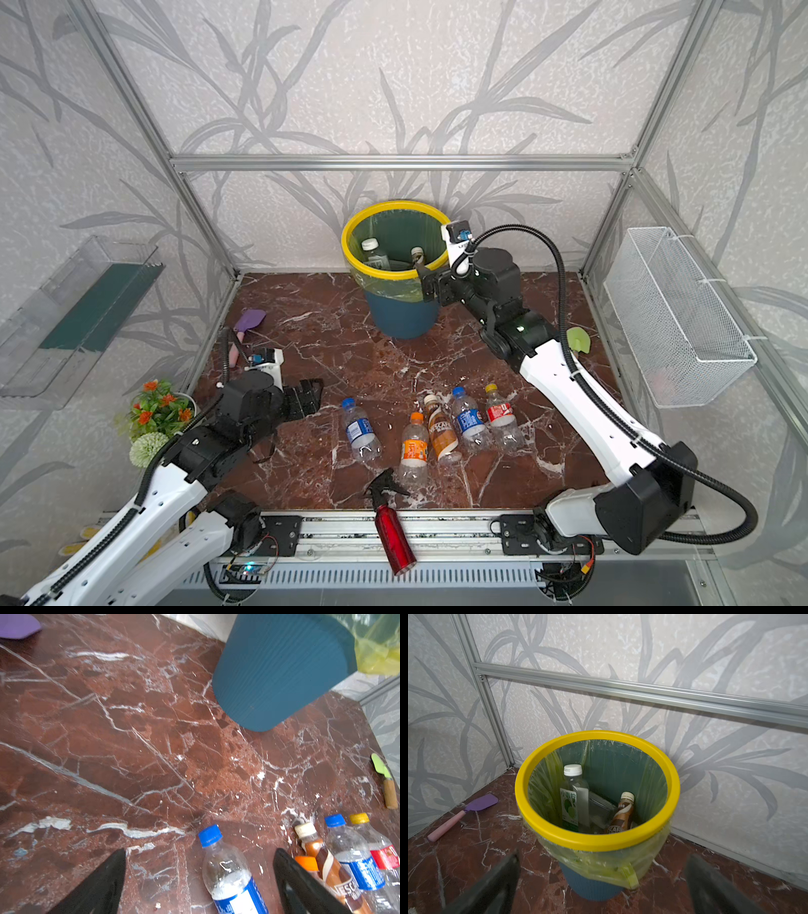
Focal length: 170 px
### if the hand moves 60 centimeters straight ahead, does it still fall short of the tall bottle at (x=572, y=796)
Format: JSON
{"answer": false}

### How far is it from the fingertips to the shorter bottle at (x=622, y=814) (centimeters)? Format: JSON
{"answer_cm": 30.4}

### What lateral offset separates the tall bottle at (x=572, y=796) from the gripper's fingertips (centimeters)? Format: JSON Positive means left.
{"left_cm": 5.5}

